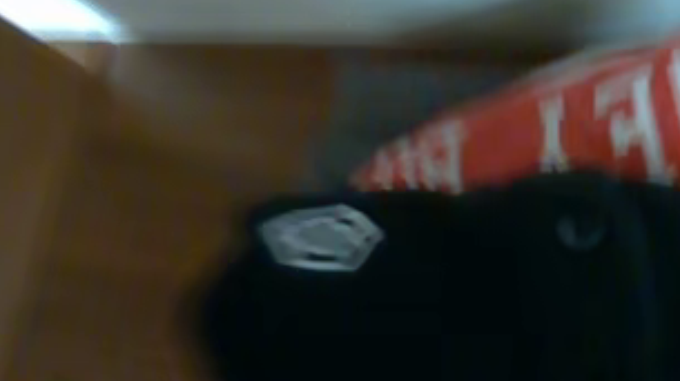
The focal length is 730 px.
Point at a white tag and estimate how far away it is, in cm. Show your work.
Pixel: (319, 239)
Edges: (321, 208), (321, 270)
Apparent span = 270 - 208 = 62 px
Real span ≈ 1.7 cm
Distance from the camera = focal length · real span / apparent span = 730 · 1.7 / 62 = 20.0 cm
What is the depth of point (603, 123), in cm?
21.8
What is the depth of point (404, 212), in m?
0.19
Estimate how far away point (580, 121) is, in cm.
22.2
